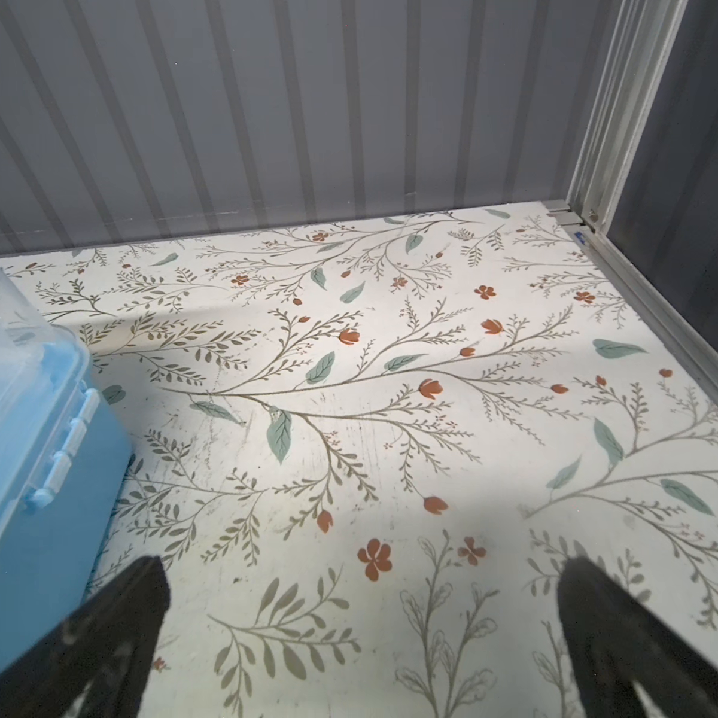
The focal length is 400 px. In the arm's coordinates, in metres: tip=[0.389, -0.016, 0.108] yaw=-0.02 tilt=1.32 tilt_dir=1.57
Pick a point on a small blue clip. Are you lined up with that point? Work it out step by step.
Small blue clip: pixel (64, 456)
Where the gripper would land if lowered vertically: (370, 686)
Gap right in the image ≈ -0.127 m
Gap up in the image ≈ 0.065 m
Image right, in the arm's axes = (cos(yaw), sin(yaw)) = (cos(-0.02), sin(-0.02)) = (1.000, -0.020)
Image up, in the arm's axes = (-sin(yaw), cos(yaw)) = (0.020, 1.000)
Move = gap right × image right + gap up × image up = -0.127 × (1.000, -0.020) + 0.065 × (0.020, 1.000) = (-0.126, 0.068) m
Goal = tip + move = (0.389, -0.016) + (-0.126, 0.068) = (0.263, 0.052) m
Distance to move = √((-0.126)² + 0.068²) = 0.143 m
Lined up (within 0.02 m)? 0.143 ≥ 0.02, so no
